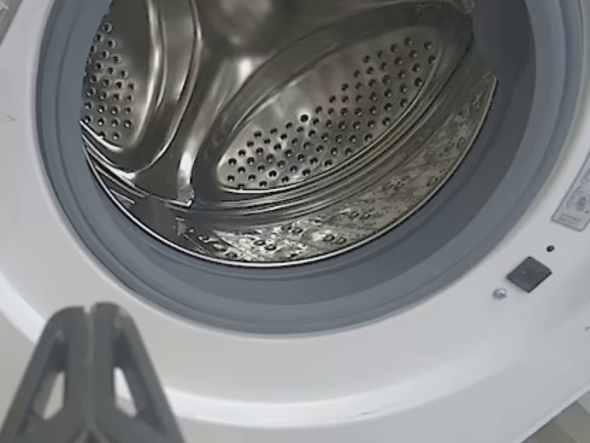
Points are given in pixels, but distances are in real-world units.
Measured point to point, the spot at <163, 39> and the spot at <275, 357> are 16.7 inches apart.
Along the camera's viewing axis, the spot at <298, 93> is 33.9 inches out.
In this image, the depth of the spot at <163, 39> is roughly 31.8 inches.
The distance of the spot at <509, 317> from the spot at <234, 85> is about 17.2 inches.
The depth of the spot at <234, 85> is 33.9 inches.
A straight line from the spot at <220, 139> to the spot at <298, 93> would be 4.2 inches long.
